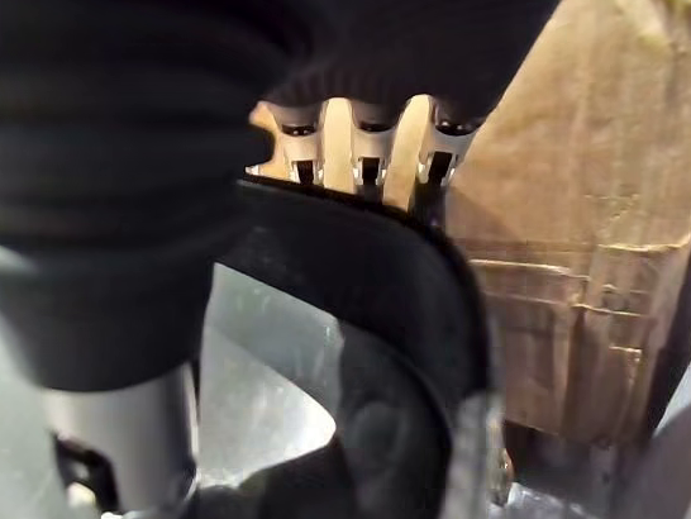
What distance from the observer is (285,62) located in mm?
62

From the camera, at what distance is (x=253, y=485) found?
122mm

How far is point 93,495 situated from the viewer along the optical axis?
0.220 feet

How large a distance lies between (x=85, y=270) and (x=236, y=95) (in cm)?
2.9

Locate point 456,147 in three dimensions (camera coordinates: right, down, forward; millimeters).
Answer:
(35, -35, 129)

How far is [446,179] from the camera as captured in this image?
0.481 feet

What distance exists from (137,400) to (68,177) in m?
0.035

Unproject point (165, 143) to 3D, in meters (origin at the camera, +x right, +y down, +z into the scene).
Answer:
(-0.021, -0.013, 0.048)

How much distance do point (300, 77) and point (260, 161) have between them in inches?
0.82

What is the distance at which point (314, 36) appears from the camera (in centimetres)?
6.4

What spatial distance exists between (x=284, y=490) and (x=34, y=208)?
0.356 feet

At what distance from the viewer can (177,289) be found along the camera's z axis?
56 mm

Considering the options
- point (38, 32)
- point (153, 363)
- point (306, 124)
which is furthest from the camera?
point (306, 124)

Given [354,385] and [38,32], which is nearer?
[38,32]

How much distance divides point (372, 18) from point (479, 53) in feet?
0.077

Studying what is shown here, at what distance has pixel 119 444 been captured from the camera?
0.063 m

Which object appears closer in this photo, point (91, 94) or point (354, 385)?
point (91, 94)

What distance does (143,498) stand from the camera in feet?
0.232

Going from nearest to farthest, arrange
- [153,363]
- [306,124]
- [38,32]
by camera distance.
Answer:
[38,32] < [153,363] < [306,124]

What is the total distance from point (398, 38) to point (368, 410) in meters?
0.107

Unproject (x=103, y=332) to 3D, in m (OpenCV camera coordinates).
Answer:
(-0.032, 0.010, 0.053)

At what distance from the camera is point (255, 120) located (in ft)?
0.498
